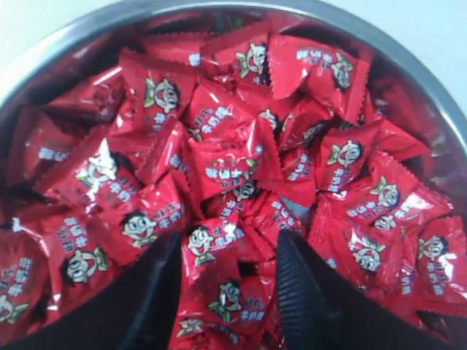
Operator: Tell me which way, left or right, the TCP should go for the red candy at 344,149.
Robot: That's right.
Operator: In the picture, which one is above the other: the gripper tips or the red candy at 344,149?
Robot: The red candy at 344,149 appears above the gripper tips in the picture.
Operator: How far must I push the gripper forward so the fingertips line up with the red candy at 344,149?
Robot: 46 mm along the approach axis.
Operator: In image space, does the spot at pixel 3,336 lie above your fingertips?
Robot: No.
